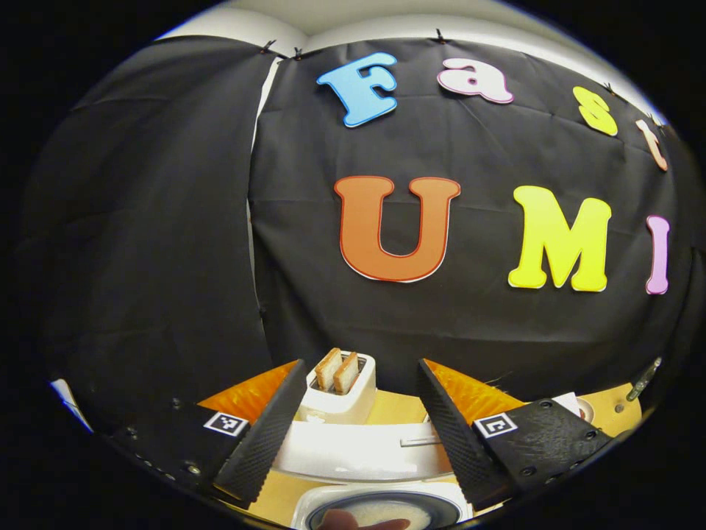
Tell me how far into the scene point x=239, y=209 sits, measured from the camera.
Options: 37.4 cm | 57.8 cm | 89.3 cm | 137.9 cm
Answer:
57.8 cm
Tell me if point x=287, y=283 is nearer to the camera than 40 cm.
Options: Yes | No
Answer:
No
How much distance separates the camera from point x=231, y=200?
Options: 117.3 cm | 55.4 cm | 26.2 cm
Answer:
55.4 cm
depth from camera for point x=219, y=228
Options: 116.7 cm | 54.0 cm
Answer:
54.0 cm
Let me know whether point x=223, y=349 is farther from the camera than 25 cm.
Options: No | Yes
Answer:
Yes
